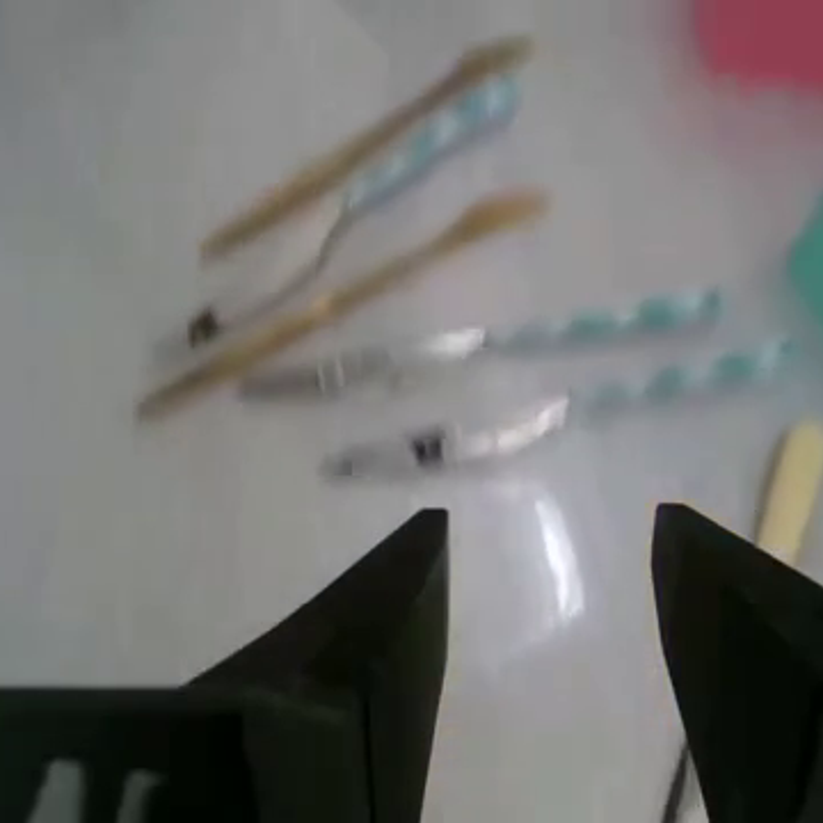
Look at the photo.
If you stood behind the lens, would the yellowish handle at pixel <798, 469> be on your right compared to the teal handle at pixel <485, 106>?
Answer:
yes
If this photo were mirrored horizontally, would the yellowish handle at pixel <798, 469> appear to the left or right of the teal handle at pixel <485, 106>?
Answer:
left
